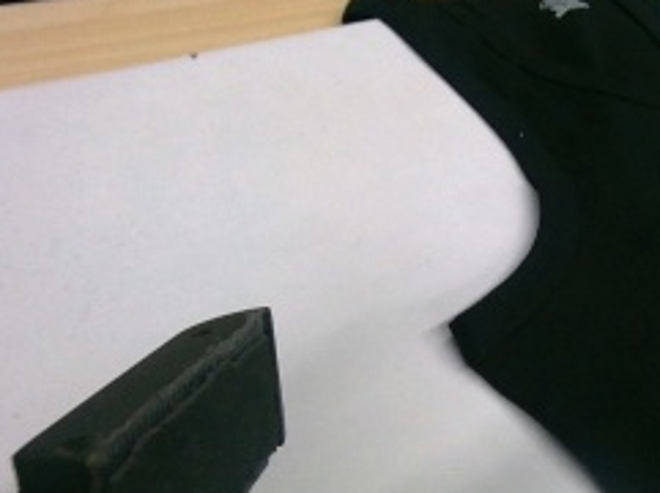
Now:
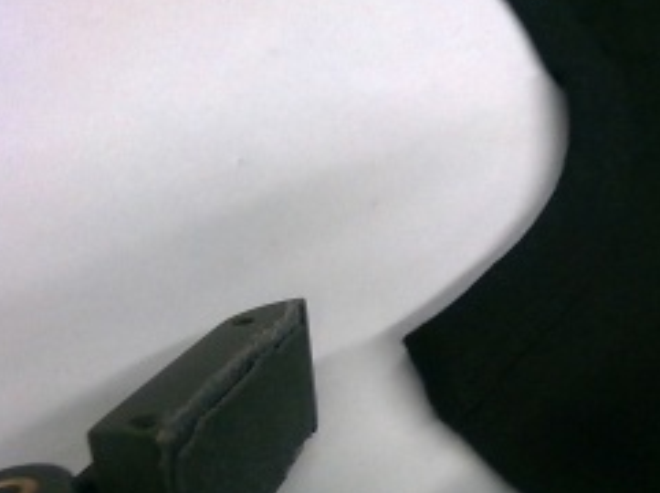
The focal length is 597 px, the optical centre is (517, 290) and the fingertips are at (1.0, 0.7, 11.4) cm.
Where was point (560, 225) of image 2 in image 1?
[531, 270]
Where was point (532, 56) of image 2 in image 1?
[519, 172]
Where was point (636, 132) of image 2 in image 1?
[581, 215]
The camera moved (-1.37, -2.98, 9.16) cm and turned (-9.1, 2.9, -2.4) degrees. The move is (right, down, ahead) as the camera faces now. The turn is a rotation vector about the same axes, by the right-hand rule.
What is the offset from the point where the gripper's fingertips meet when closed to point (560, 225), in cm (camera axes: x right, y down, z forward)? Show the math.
Same point in image 1: (531, 270)
Lens distortion: small
Without the rotation = (531, 270) rotated by (9.1, -2.9, 2.4) degrees = (504, 174)
Disparity in x = 504 - 560 = -56 px
Pixels from centre = 504 - 517 = -13 px
Depth = (focal length * move right - pixels from centre * move ahead) / disparity = (597 * (-1.37) - (-13) * 9.16) / (-56) = (-817.89 - (-119.08)) / (-56) = -698.81 / (-56) = 12.5 cm
Right of the camera = (x - centre x) * depth / focal length = (560 - 517) * 12.5 / 597 = 0.9 cm
Down from the camera = (y - centre y) * depth / focal length = (225 - 290) * 12.5 / 597 = -1.4 cm
Offset = (right, down, depth) - fingertips = (0.9, -1.4, 12.5) - (1.0, 0.7, 11.4) = (-0.1, -2.1, 1.1) cm
If I closed now, would that point be between the fingertips? no
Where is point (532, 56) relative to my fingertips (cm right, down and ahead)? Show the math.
Same point in image 1: (519, 172)
Lens distortion: small
Without the rotation = (519, 172) rotated by (9.1, -2.9, 2.4) degrees = (495, 69)
Disparity in x = 495 - 532 = -37 px
Pixels from centre = 495 - 517 = -22 px
Depth = (focal length * move right - pixels from centre * move ahead) / disparity = (597 * (-1.37) - (-22) * 9.16) / (-37) = (-817.89 - (-201.52)) / (-37) = -616.37 / (-37) = 16.7 cm
Right of the camera = (x - centre x) * depth / focal length = (532 - 517) * 16.7 / 597 = 0.4 cm
Down from the camera = (y - centre y) * depth / focal length = (56 - 290) * 16.7 / 597 = -6.5 cm
Offset = (right, down, depth) - fingertips = (0.4, -6.5, 16.7) - (1.0, 0.7, 11.4) = (-0.6, -7.2, 5.3) cm
If I closed now, would that point be between the fingertips? no
